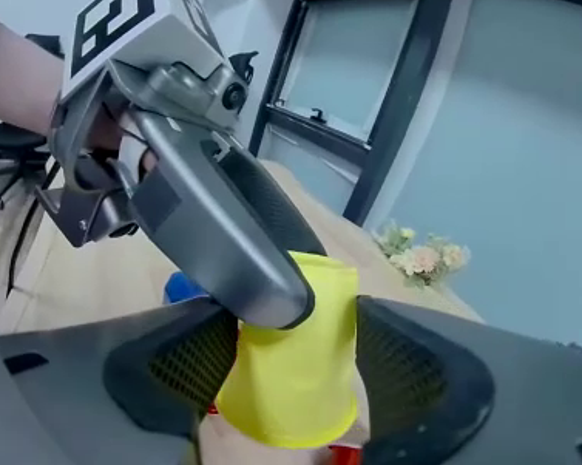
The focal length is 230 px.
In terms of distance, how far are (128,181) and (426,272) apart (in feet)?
1.780

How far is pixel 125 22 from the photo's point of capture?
69 mm

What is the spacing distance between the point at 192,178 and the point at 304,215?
1.753 feet

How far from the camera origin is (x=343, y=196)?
1.093 meters

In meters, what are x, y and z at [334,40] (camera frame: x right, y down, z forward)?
(0.234, -1.012, 0.966)

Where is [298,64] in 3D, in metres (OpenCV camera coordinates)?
(0.044, -1.019, 1.180)

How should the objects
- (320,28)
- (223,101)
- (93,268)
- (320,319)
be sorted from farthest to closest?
(320,28) > (93,268) > (223,101) > (320,319)

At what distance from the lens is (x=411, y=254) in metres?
0.499

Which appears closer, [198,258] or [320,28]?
[198,258]

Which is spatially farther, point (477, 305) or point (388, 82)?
point (388, 82)

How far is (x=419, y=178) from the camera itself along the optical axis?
831mm

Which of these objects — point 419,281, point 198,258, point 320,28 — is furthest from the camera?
point 320,28

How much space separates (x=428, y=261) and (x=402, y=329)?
1.621 ft

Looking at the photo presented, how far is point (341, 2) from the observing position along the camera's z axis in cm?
85.3

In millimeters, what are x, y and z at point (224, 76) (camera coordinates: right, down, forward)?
(-42, -94, 119)

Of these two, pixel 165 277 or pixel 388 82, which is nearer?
pixel 165 277

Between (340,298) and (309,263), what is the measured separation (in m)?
0.020

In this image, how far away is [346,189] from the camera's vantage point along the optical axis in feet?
3.503

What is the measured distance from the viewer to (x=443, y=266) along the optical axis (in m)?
0.447

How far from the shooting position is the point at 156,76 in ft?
0.300

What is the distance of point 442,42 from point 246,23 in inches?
41.09

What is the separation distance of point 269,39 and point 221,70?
4.715 ft

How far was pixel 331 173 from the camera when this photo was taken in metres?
1.124
